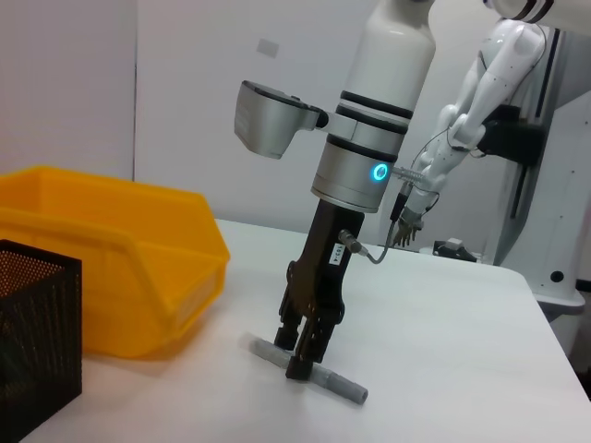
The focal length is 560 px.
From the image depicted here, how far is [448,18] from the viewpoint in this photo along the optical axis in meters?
2.365

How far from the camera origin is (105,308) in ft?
1.502

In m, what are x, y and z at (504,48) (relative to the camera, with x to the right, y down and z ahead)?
(0.690, -0.563, 1.824)

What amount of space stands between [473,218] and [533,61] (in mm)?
869

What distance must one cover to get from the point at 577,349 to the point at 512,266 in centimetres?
48.2

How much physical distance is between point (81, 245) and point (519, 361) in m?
0.419

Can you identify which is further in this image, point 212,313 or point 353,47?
point 353,47

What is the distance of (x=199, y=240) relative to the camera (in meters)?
0.559

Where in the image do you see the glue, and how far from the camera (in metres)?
(325, 375), 0.466 metres

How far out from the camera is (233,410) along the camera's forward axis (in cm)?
42.9

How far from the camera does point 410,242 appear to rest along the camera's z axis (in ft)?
8.483

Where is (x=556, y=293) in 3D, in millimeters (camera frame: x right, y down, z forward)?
(965, 255, 2055)

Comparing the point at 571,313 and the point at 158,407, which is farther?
the point at 571,313

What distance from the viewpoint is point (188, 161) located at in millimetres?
892

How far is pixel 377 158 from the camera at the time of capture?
41.2 cm

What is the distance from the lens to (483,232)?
2532 millimetres

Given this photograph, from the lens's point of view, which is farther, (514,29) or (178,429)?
(514,29)

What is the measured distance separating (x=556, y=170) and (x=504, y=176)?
0.644 ft
